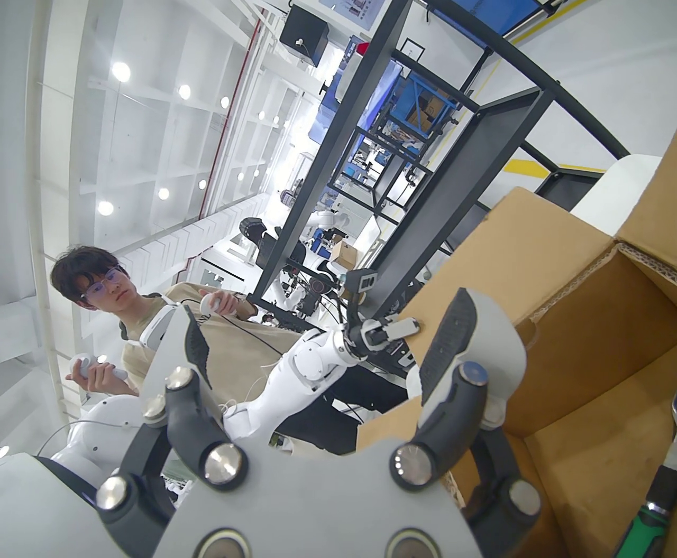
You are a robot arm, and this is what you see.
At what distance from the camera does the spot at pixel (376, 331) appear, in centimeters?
39.0

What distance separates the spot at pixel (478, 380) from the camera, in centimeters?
6.9

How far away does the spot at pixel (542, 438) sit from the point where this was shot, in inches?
11.5

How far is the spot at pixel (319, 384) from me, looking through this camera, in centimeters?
48.7

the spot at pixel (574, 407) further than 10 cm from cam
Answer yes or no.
yes

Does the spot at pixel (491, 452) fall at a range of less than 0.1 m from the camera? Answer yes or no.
yes

